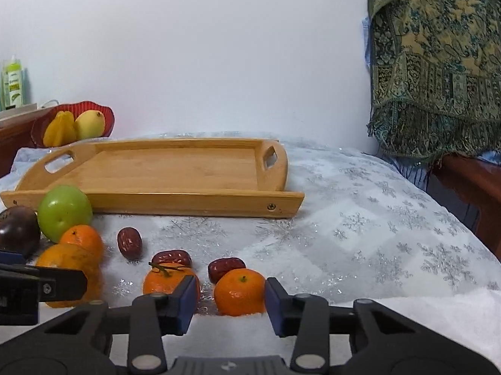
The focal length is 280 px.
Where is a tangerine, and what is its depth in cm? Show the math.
Position in the image: (240, 289)
Opposite edges: (239, 268), (239, 315)
Size in the image = 315 - 268 = 47 px
Real size ~ 3.1 cm
Distance from the camera = focal length * real size / size in the image = 280 * 3.1 / 47 = 18.5 cm
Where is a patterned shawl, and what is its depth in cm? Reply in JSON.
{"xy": [445, 87], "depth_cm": 54.9}
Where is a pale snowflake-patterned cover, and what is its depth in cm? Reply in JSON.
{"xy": [365, 233], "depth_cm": 26.3}
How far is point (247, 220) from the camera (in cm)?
27.9
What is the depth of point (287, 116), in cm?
75.5
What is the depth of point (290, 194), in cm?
26.8
